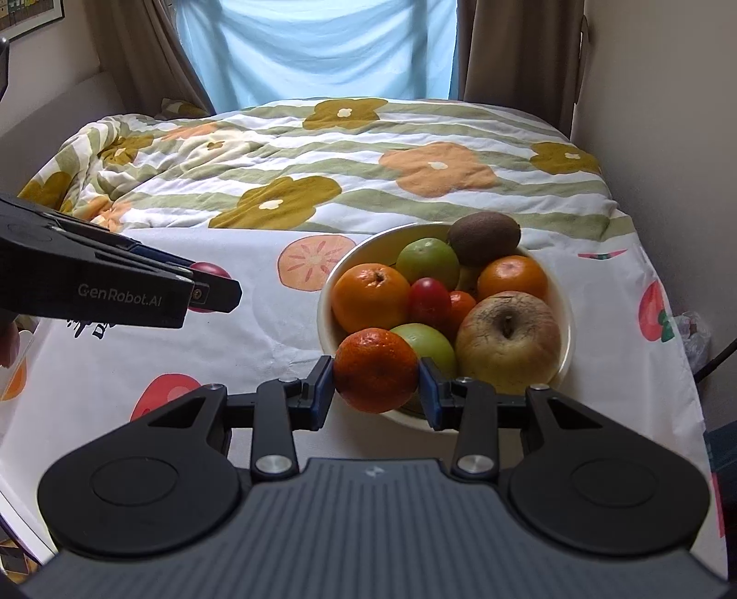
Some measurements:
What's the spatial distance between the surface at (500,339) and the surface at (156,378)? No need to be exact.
Approx. 280 mm.
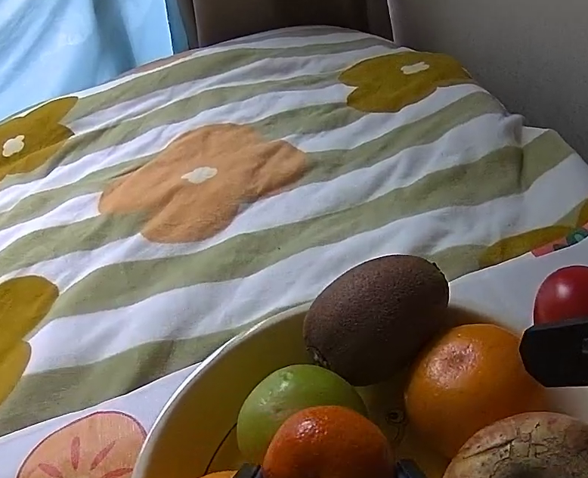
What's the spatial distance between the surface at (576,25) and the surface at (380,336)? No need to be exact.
Approx. 838 mm.
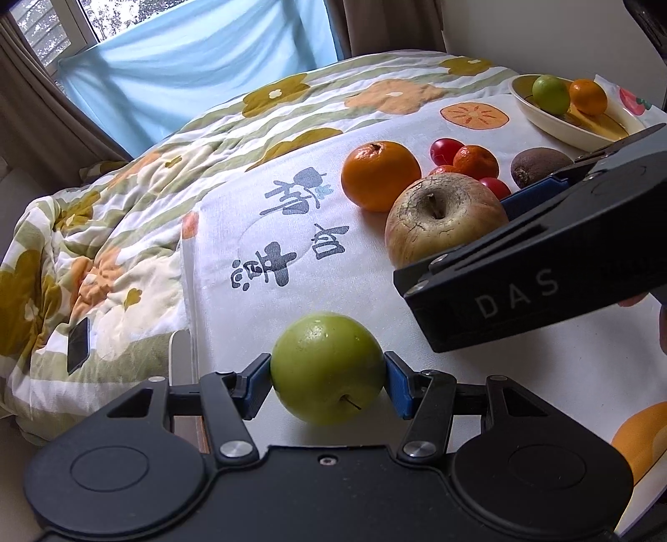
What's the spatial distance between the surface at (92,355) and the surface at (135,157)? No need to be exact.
Approx. 1266 mm.
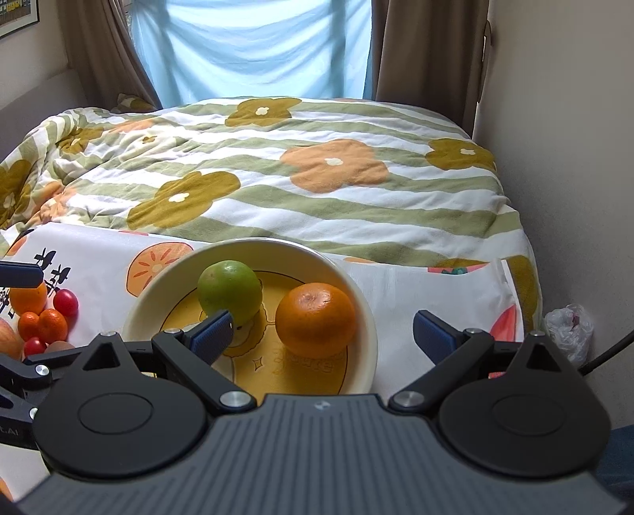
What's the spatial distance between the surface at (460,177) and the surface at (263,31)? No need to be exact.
Approx. 1179 mm.
